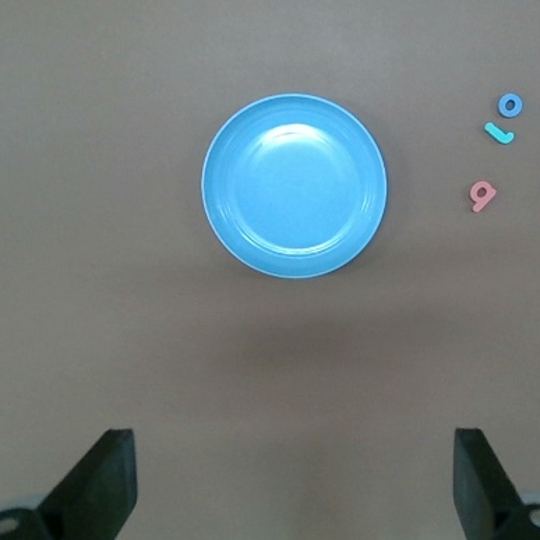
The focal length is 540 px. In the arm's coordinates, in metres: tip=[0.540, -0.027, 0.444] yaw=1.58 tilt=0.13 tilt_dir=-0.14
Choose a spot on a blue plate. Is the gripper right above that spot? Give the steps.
Blue plate: at (296, 186)
Spot straight below the gripper: (328, 207)
Offset right in the image ≈ -0.036 m
Offset up in the image ≈ 0.024 m
Image right, in the arm's axes = (cos(yaw), sin(yaw)) = (cos(1.58), sin(1.58)) = (-0.009, 1.000)
Image up, in the arm's axes = (-sin(yaw), cos(yaw)) = (-1.000, -0.009)
Move = offset right × image right + offset up × image up = -0.036 × (-0.009, 1.000) + 0.024 × (-1.000, -0.009) = (-0.024, -0.036) m
Target = tip + move = (0.540, -0.027) + (-0.024, -0.036) = (0.516, -0.063) m
Length of the move = √((-0.024)² + (-0.036)²) = 0.043 m
Lined up (within 0.02 m)? 0.043 ≥ 0.02, so no
